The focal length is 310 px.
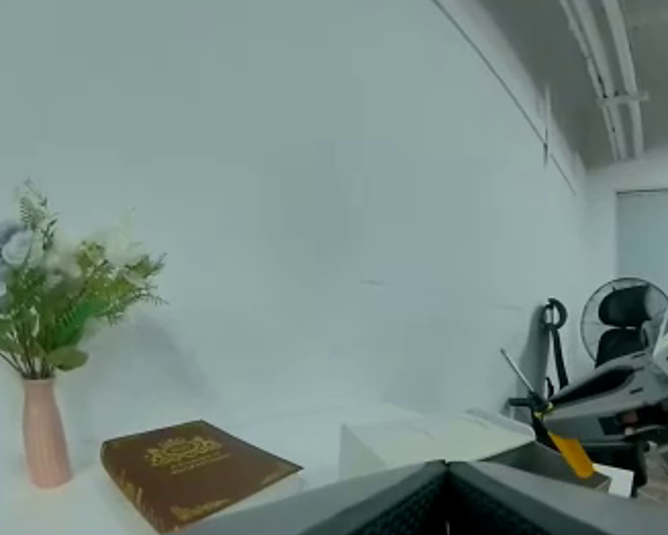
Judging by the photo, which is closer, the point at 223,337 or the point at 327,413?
the point at 223,337

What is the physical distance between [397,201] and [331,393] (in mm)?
531

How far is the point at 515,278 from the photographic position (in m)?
1.27

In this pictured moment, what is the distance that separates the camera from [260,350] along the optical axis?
2.005 ft

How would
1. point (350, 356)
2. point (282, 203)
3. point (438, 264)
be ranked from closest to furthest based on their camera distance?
point (282, 203), point (350, 356), point (438, 264)

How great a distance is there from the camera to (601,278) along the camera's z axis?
2117 millimetres

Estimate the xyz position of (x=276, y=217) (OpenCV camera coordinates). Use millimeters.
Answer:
(-116, -100, 649)

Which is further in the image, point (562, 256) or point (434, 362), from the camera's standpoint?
point (562, 256)

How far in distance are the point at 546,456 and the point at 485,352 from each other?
862mm

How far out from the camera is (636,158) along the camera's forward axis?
2014mm

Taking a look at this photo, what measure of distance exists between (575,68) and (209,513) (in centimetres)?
336.0

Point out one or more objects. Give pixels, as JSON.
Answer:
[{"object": "screwdriver", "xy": [562, 448]}]

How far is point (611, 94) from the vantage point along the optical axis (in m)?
1.54

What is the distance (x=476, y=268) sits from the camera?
1075mm

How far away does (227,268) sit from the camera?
23.24 inches

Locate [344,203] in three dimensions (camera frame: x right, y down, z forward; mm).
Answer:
(21, -152, 744)

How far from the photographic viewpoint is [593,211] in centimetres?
229.6

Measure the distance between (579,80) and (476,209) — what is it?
93.94 inches
